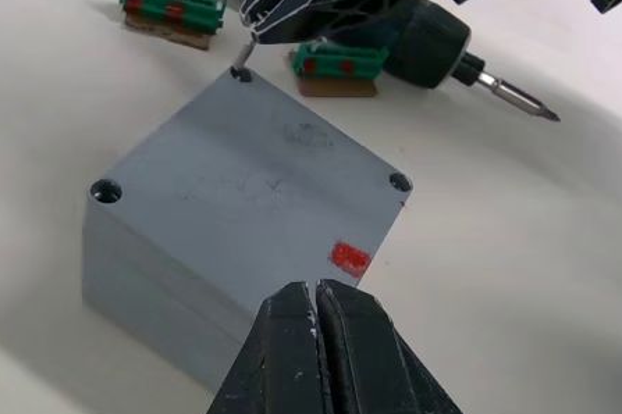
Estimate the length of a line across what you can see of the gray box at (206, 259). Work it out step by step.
Actual size ≈ 9.2 cm
Endpoints: (146, 343), (312, 112)
Size in pixels = √((312 − 146)² + (343 − 112)²) = 284 px
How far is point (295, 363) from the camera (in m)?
0.068
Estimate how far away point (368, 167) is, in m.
0.177
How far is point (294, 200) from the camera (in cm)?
15.9
